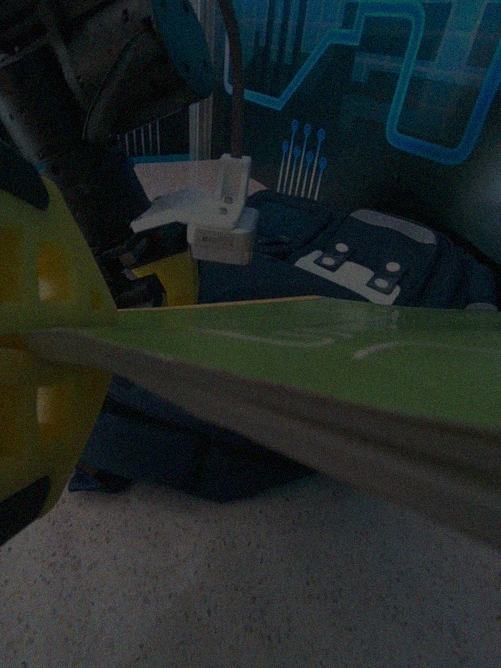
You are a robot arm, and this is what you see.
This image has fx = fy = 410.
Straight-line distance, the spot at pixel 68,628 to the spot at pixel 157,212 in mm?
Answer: 233 mm
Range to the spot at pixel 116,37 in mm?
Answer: 185 mm
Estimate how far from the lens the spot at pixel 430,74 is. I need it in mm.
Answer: 471 mm
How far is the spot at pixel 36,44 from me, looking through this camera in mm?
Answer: 198 mm
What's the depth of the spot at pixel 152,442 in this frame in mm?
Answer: 244 mm
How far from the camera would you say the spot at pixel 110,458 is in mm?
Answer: 241 mm
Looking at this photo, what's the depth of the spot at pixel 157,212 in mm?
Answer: 254 mm
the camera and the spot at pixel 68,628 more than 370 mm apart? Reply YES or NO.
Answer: NO
